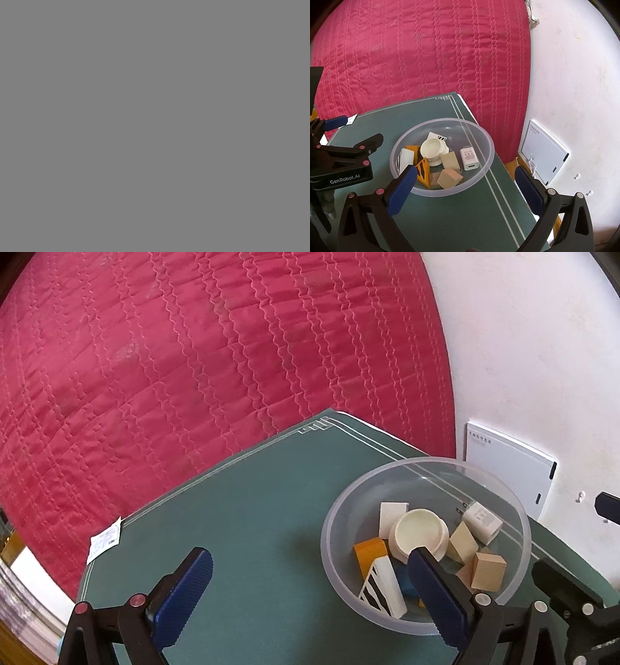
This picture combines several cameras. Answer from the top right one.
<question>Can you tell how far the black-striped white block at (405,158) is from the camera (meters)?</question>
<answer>about 0.213 meters</answer>
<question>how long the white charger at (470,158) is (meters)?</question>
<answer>about 0.047 meters</answer>
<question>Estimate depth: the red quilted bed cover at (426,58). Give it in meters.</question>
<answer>about 0.496 meters</answer>
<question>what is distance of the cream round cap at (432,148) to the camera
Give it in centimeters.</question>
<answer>about 24.0 centimeters</answer>
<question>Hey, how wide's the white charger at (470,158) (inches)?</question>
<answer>about 1.2 inches</answer>
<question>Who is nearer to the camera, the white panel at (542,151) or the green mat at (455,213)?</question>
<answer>the green mat</answer>
